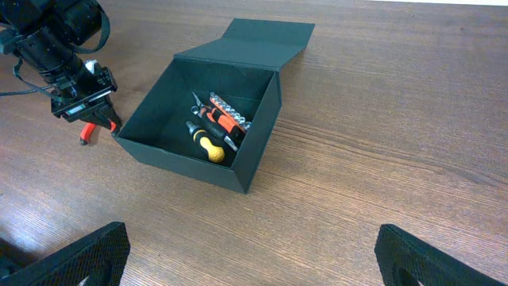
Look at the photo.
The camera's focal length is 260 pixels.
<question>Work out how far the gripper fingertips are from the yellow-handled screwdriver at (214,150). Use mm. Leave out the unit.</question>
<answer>310</answer>
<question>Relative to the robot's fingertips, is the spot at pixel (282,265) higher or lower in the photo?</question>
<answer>lower</answer>
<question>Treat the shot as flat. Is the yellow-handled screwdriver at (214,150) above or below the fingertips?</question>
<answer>above</answer>
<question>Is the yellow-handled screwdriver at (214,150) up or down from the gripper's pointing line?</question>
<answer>down</answer>
